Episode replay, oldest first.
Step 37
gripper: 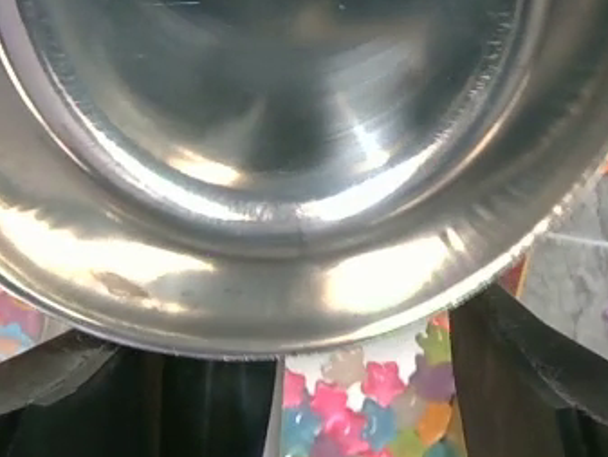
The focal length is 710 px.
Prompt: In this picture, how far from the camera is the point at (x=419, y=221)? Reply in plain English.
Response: Approximately 10.2 centimetres.

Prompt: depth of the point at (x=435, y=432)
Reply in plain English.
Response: That's 33.7 centimetres.

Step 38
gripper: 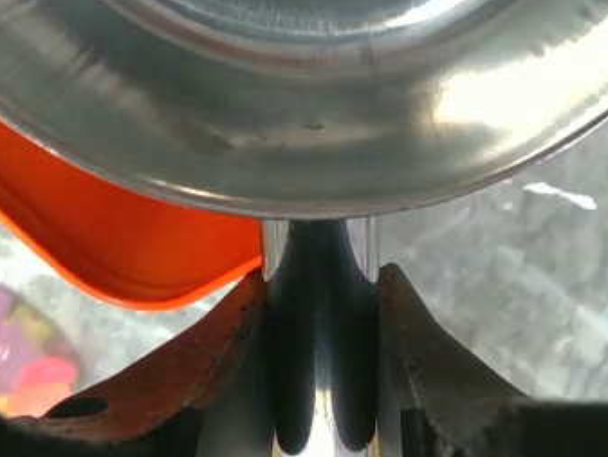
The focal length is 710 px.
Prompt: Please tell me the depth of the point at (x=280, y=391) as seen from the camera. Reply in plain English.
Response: The camera is 12.5 centimetres from the point at (x=280, y=391).

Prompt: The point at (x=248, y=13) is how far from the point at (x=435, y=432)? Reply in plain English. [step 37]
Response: It comes to 26.7 centimetres.

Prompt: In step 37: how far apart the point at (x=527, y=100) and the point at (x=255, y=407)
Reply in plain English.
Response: Close to 6.7 centimetres.

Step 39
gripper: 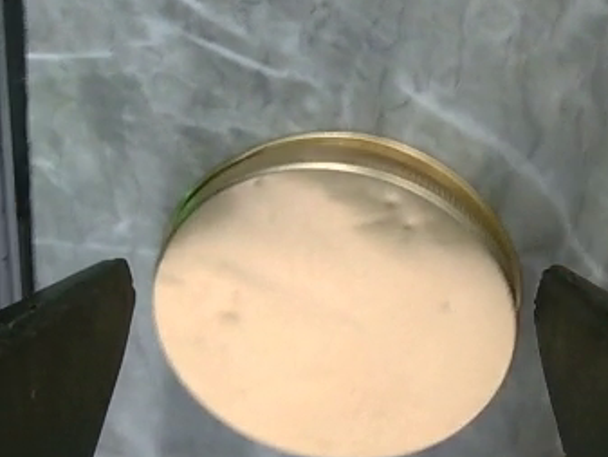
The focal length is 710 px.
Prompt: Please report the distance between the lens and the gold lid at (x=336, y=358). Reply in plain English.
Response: 16.5 centimetres or so.

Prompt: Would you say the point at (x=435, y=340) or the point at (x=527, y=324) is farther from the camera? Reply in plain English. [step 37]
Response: The point at (x=435, y=340), it's more distant.

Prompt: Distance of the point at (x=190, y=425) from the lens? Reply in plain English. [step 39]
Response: The depth is 20.0 centimetres.

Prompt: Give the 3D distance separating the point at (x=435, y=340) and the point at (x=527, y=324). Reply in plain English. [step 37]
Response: 23.4 centimetres or so.

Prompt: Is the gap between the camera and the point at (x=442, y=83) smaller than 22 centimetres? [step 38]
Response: yes

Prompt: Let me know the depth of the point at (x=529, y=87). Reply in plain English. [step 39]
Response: That's 13.5 centimetres.

